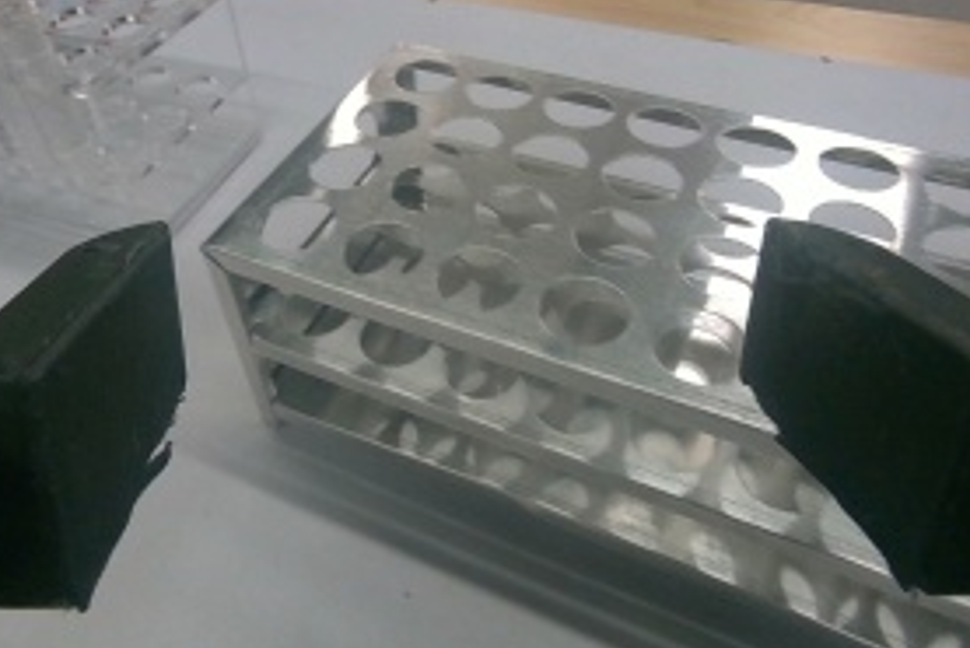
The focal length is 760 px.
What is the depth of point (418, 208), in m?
0.183
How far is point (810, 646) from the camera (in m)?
0.176
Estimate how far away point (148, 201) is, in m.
0.292
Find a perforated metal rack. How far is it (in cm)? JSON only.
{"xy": [485, 260], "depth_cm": 16.7}
